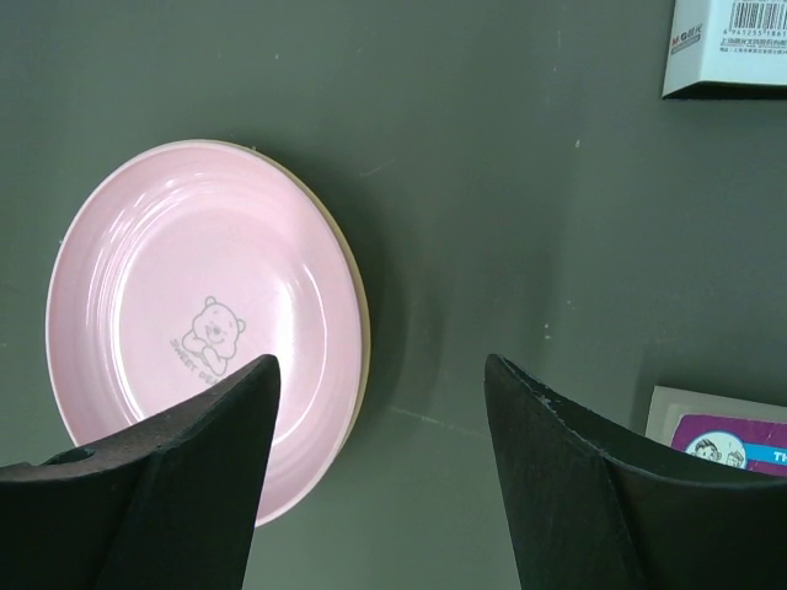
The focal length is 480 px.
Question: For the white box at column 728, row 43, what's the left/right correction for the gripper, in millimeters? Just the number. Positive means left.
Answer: -129

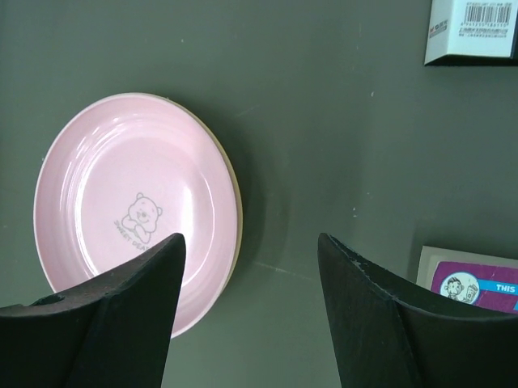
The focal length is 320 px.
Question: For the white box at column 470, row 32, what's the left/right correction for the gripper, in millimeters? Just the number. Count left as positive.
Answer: -132

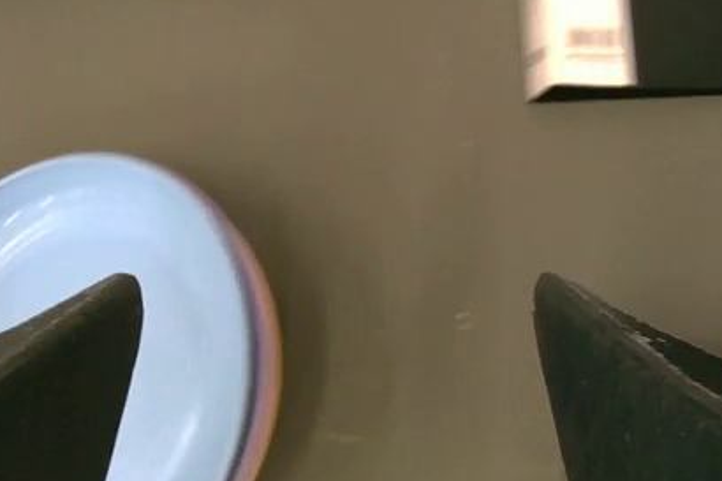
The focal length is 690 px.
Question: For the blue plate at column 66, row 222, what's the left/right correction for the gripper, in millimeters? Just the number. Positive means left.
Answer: 138

